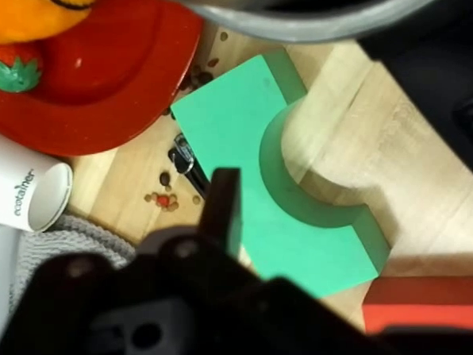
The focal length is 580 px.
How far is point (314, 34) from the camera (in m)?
0.137
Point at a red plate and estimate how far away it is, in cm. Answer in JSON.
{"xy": [121, 56], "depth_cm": 41.6}
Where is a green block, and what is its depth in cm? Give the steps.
Position in the image: (314, 243)
Edges: (224, 73), (340, 290)
Size in the image = √((340 - 224)² + (290 - 73)²) = 246 px
Physical size ≈ 15.2 cm
Distance = focal length × physical size / size in the image = 580 × 15.2 / 246 = 35.8 cm
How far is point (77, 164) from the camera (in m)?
0.459
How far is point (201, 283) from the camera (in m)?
0.102
